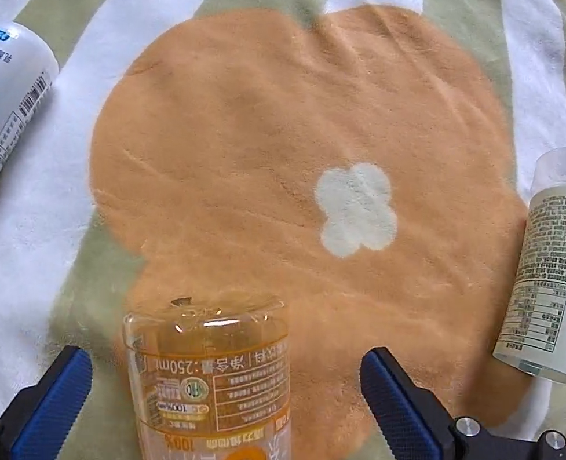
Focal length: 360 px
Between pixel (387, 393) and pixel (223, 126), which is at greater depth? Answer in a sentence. Between pixel (223, 126) and pixel (387, 393), the one that lies farther from the camera is pixel (223, 126).
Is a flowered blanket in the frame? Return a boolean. True
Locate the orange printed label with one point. (215, 408)
